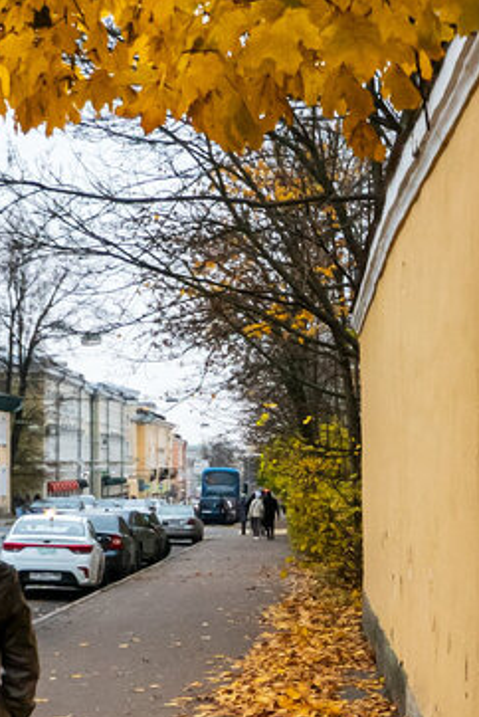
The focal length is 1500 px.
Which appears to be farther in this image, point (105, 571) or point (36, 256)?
point (105, 571)

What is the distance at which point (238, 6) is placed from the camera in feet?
13.9

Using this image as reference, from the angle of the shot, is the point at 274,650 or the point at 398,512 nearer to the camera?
the point at 398,512

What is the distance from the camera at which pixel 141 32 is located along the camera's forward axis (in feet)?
16.6

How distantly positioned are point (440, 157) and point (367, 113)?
3601 millimetres

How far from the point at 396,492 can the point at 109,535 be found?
2131 cm

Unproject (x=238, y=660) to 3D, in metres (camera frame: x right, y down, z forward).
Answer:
(-0.01, 3.16, 15.57)

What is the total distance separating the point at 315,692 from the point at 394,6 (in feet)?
29.5

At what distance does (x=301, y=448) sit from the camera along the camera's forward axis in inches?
979

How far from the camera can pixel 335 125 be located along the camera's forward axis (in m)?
18.3

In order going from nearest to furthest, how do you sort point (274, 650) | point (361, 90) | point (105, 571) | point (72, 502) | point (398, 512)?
point (361, 90), point (398, 512), point (274, 650), point (105, 571), point (72, 502)

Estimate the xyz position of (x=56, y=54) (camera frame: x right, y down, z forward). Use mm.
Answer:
(-599, -989, 4953)

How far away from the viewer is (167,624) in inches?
782

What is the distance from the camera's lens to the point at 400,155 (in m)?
10.4

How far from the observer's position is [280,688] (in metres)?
12.6

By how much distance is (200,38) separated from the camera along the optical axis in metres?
4.39

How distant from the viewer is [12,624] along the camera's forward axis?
4.93 meters

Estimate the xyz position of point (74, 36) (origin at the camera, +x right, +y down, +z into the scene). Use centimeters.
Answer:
(-53, -103, 488)

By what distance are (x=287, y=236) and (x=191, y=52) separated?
15.1 metres

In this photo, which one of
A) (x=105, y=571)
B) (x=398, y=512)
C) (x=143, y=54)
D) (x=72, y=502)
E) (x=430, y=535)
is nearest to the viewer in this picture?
(x=143, y=54)

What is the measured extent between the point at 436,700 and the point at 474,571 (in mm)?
1730

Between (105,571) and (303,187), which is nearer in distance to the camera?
(303,187)

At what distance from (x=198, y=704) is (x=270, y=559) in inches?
1025
